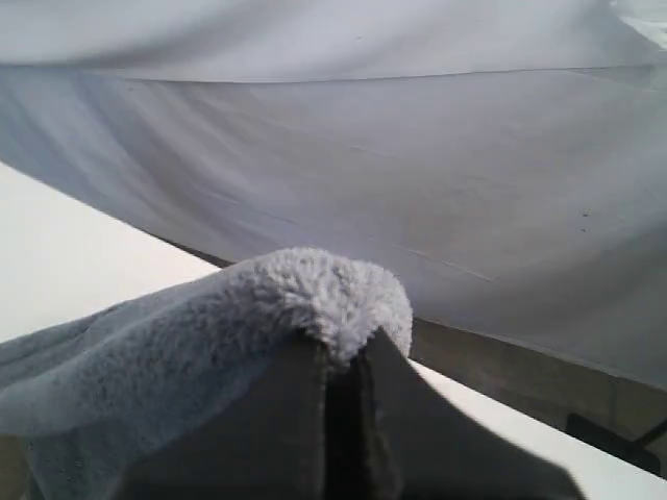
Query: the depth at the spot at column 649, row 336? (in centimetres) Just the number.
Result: 114.2
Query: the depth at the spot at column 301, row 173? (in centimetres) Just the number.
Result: 110.3
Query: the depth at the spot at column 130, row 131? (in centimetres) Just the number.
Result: 118.6
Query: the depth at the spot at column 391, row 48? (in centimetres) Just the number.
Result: 86.1
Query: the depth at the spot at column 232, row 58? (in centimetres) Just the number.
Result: 96.2
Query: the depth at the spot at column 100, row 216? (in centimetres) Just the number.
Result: 59.9
